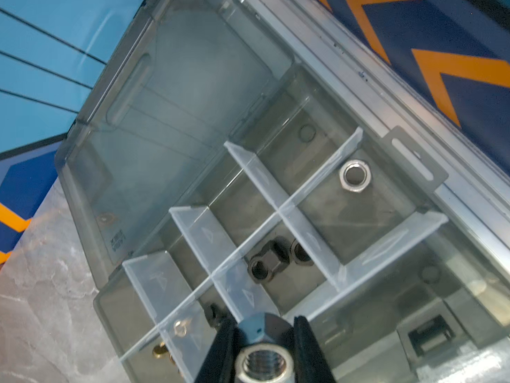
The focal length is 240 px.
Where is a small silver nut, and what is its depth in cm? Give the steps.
Position in the image: (354, 172)
Endpoints: (339, 175), (371, 175)
Apparent size = 371 − 339 = 32 px
Physical size ≈ 2.4 cm
Distance from the camera = focal length × physical size / apparent size = 240 × 2.4 / 32 = 18.0 cm
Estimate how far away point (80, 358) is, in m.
0.33
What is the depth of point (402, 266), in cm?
18.5
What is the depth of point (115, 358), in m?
0.31
